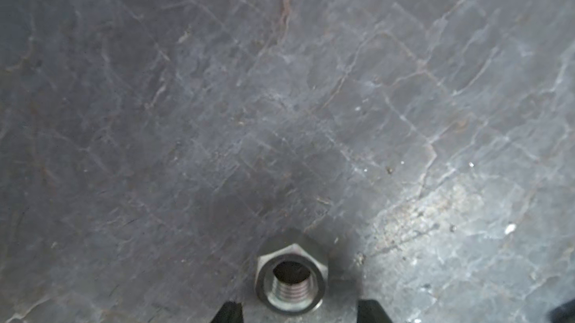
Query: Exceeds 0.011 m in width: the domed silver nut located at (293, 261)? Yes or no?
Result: yes
